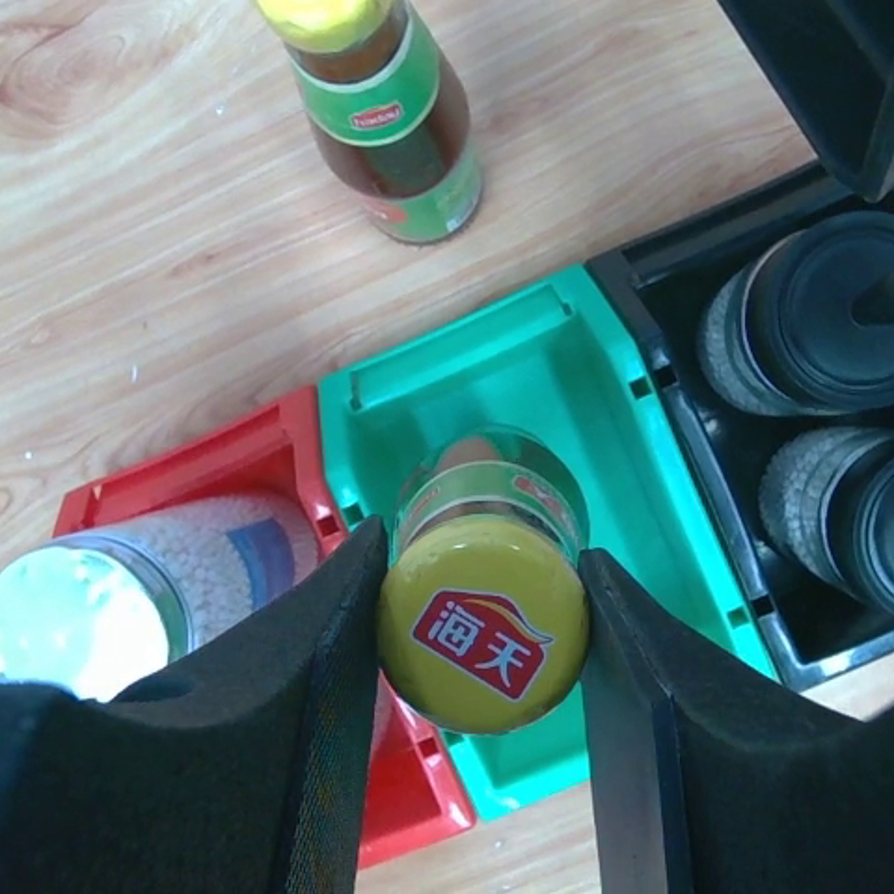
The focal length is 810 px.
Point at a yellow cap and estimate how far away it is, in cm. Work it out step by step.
Location: (481, 595)
Opposite edges: (483, 514), (483, 732)
Size in pixels = 732 − 514 = 218 px
Actual size ≈ 3.3 cm
Distance = focal length × actual size / size in pixels = 810 × 3.3 / 218 = 12.3 cm
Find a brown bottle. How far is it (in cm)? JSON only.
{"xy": [377, 79], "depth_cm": 20.4}
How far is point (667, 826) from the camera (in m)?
0.066
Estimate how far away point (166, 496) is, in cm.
32.8
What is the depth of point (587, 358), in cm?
34.3
